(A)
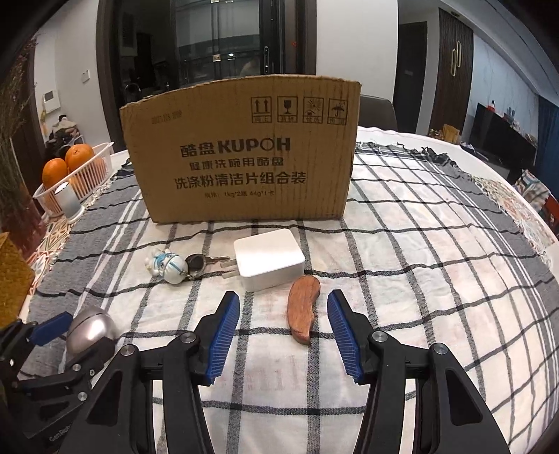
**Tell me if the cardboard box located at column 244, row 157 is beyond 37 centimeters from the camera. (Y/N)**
N

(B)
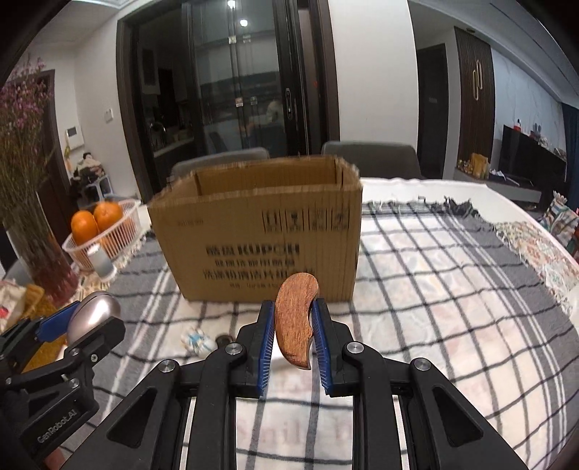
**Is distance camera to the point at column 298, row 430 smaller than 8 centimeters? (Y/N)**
N

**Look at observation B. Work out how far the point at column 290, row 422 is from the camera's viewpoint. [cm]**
16.2

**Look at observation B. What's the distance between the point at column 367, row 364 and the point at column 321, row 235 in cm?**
16.0

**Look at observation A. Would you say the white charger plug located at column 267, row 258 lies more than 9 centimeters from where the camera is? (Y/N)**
Y

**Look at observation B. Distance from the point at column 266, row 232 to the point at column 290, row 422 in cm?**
18.7

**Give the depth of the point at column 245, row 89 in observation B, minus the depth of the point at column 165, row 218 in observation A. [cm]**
97.7

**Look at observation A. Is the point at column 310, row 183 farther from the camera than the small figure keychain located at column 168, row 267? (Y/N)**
Y

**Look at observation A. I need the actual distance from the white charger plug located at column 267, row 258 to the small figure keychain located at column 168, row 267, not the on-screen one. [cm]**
8.7

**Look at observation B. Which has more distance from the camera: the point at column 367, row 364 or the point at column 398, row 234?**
point at column 398, row 234

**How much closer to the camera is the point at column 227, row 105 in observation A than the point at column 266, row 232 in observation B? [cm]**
6.7

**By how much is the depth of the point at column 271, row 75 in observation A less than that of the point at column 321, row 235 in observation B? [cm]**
8.2

